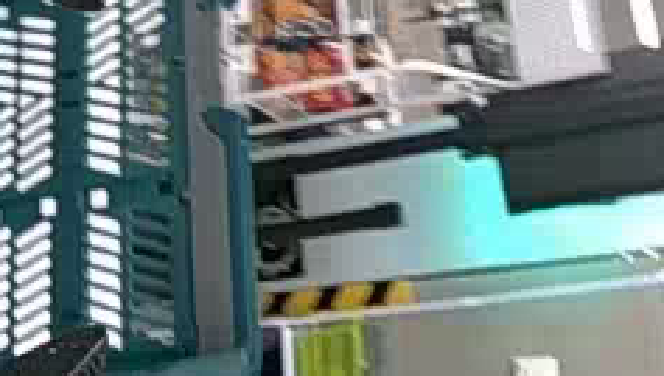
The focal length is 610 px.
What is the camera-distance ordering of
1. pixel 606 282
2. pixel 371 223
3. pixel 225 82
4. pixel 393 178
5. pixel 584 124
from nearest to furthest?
pixel 225 82
pixel 584 124
pixel 371 223
pixel 606 282
pixel 393 178

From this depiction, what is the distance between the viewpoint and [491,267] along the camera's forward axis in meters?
2.071

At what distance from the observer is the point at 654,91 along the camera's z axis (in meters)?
1.239

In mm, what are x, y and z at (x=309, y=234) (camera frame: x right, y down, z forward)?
(-63, 130, 1740)

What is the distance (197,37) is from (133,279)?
17.6 cm

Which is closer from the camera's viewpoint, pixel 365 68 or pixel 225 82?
pixel 225 82

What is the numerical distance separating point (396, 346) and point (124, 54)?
5.989 ft

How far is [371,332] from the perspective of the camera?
2026 mm

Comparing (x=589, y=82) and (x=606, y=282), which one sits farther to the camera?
(x=606, y=282)

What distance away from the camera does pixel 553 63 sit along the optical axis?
1.404m

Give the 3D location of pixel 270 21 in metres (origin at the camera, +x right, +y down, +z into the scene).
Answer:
(-0.159, -0.431, 1.560)

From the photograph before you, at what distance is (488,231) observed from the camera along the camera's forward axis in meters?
2.087

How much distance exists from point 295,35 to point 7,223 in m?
1.179

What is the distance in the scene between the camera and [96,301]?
432mm

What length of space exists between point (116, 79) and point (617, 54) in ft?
4.246

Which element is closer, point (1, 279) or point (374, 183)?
point (1, 279)

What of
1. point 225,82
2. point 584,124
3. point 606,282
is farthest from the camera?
point 606,282

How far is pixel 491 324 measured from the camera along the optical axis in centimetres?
202.1

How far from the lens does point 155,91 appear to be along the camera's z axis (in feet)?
1.459

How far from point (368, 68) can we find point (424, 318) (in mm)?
1074

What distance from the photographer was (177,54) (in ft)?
1.455

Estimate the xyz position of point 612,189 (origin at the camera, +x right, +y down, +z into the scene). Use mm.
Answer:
(630, 3, 1346)

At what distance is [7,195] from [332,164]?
1.037m
